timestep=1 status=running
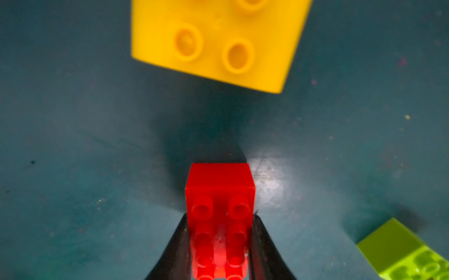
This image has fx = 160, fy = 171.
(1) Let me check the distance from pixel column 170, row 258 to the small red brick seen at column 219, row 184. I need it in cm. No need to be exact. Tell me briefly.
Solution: Just about 3 cm.
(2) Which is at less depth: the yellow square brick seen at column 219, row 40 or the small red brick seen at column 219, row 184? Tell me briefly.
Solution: The yellow square brick, I think.
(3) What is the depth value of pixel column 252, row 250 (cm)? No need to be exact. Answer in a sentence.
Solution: That's 8 cm.
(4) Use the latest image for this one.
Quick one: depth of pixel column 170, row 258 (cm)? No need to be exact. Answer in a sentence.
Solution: Pixel column 170, row 258 sits about 6 cm away.
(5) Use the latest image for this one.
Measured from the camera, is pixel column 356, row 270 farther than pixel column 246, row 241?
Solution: Yes.
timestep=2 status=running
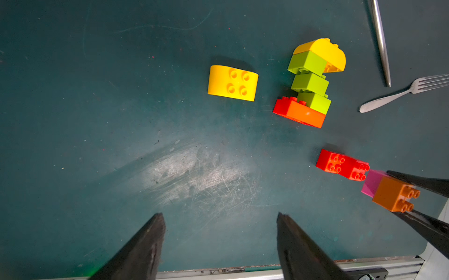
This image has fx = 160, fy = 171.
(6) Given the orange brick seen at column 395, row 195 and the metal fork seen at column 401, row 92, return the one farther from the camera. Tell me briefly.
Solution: The metal fork.
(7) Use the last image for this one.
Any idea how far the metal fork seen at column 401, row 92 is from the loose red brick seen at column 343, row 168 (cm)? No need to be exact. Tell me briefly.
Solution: approx 18 cm
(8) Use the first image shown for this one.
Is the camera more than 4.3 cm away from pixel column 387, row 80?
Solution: Yes.
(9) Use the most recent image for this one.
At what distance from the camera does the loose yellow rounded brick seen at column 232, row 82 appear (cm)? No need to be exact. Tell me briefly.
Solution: 18 cm.
